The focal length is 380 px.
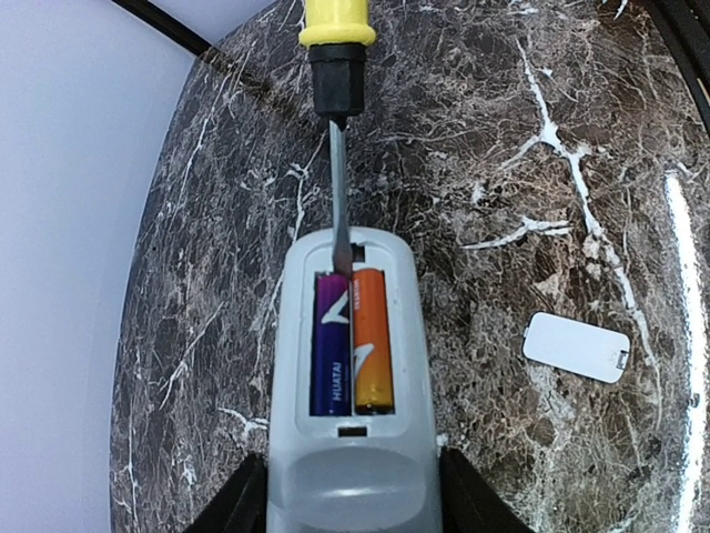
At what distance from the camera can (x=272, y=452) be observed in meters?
0.09

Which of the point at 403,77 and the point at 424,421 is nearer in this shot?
the point at 424,421

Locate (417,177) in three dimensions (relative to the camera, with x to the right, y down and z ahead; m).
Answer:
(0.054, -0.068, 0.276)

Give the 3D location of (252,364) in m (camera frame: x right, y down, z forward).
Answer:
(-0.083, 0.086, 0.325)

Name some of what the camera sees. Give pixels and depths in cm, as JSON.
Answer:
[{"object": "small white battery cover", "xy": [577, 348], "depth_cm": 18.0}, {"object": "white remote control", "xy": [352, 379], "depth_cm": 9.6}]

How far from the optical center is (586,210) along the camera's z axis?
197mm

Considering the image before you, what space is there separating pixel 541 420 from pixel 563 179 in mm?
147

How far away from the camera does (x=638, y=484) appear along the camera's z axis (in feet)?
0.45

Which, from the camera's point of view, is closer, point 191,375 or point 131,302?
point 191,375

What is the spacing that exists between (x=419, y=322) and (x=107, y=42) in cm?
78.0

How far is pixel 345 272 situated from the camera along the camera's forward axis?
0.380 ft

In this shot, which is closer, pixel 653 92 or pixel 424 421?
pixel 424 421

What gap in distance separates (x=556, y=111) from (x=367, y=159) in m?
0.16

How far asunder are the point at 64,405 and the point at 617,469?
65.9 centimetres

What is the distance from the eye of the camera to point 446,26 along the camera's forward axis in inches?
11.73

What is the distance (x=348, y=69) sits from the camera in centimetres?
8.5

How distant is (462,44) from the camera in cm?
28.2

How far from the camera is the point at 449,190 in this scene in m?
0.26
